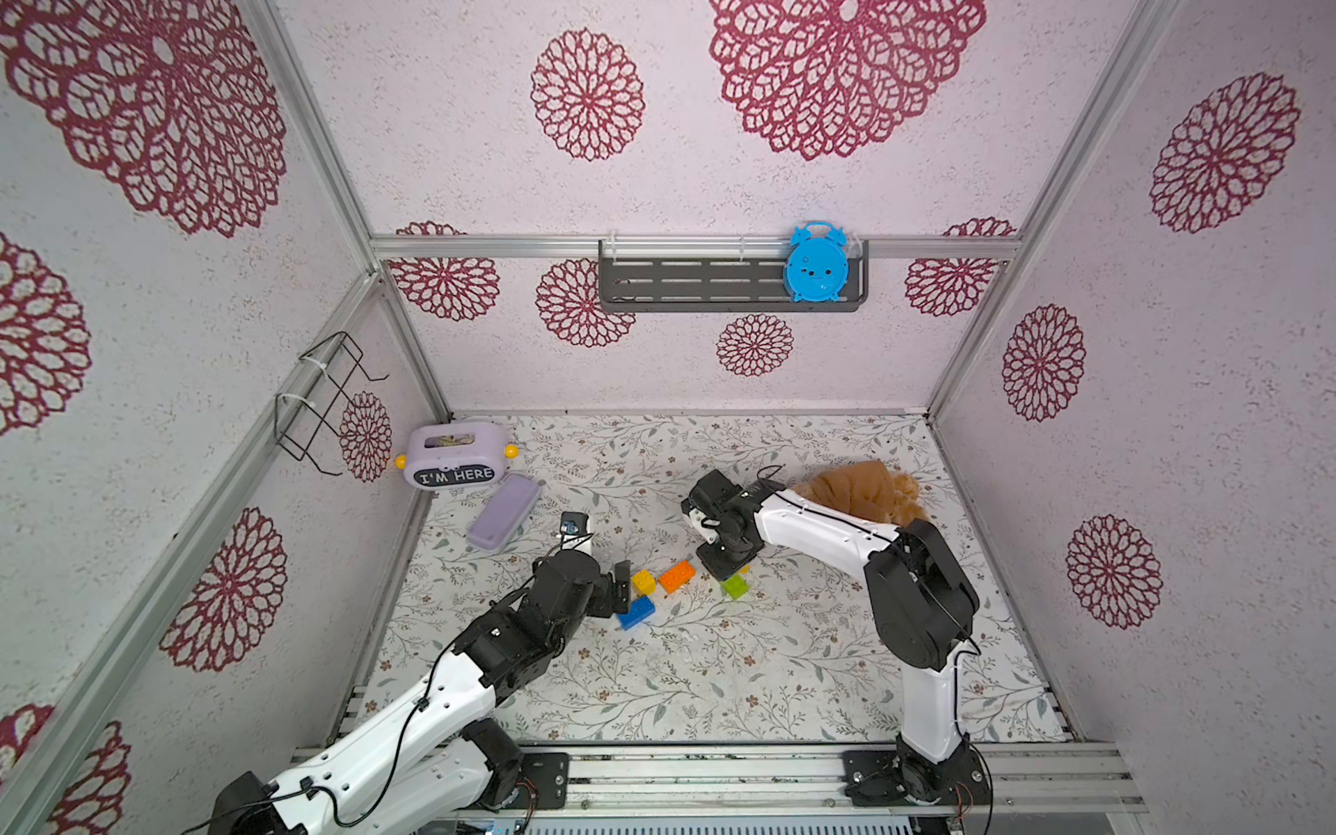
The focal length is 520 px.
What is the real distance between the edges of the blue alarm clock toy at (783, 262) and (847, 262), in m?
0.11
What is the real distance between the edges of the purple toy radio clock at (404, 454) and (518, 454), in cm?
23.0
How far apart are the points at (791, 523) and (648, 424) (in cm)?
64.8
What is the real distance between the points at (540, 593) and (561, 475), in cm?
56.8
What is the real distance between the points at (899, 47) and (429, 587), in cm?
115.0
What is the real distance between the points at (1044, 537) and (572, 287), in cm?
100.0
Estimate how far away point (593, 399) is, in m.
1.26
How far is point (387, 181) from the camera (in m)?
0.87
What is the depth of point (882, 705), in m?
0.82
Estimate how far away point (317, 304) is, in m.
0.84
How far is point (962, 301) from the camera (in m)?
1.07
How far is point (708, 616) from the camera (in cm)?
92.0
